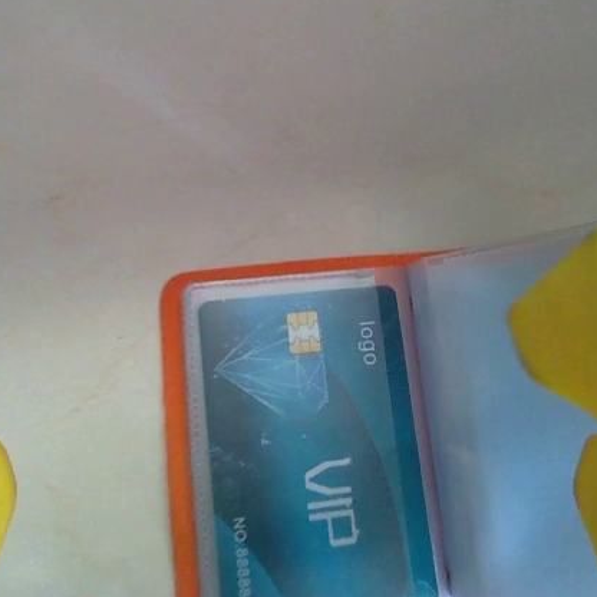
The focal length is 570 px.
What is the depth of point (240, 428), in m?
0.153
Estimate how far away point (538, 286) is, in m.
0.091
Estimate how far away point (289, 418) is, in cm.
15.5
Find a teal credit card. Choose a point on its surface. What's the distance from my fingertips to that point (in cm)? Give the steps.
Where the fingertips would meet: at (292, 466), depth ≈ 9.4 cm
Teal credit card: at (316, 490), depth ≈ 15.1 cm
Forward = object depth - fingertip depth = 15.1 - 9.4 = 5.7 cm
Right of the fingertips ≈ 0.7 cm
Down from the fingertips ≈ 2.8 cm
Distance = √(forward² + right² + down²) = √(5.7² + 0.7² + 2.8²) = 6.4 cm
